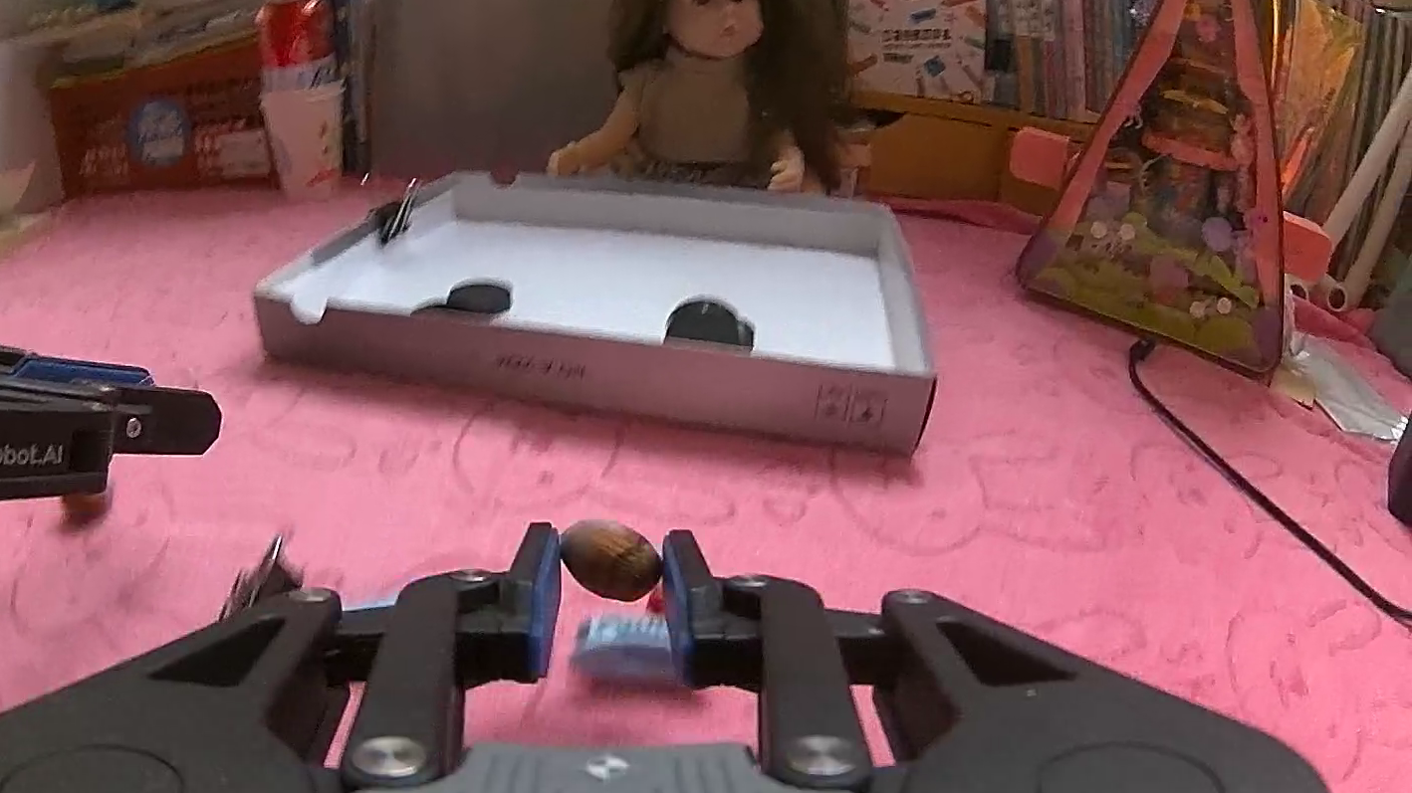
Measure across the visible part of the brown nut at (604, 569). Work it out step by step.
True size: about 1.5 cm
Edge pixels: (594, 594), (625, 525)
Apparent size = sqrt((625 - 594)^2 + (594 - 525)^2) = 76 px
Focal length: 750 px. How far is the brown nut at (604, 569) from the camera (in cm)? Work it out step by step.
Depth = focal length * true size / apparent size = 750 * 1.5 / 76 = 14.8 cm
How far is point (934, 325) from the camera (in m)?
0.374
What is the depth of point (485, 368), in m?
0.303
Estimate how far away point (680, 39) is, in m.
0.488
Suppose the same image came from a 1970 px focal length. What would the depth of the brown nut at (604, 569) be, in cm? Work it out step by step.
Depth = focal length * true size / apparent size = 1970 * 1.5 / 76 = 38.9 cm
